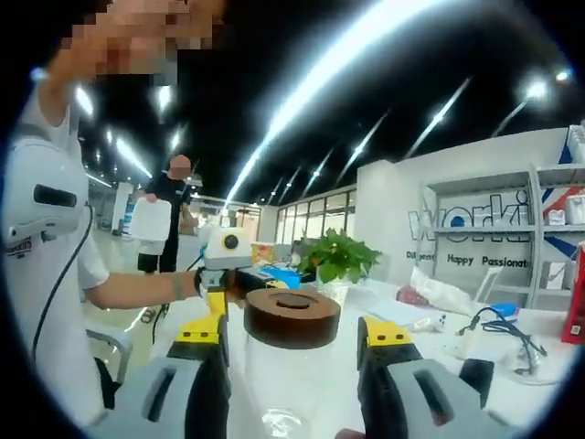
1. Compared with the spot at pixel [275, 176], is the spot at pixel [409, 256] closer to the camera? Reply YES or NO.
YES.
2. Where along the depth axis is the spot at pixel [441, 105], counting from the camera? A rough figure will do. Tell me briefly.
Around 6 ft.
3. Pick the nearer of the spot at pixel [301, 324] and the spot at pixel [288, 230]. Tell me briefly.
The spot at pixel [301, 324] sits closer.
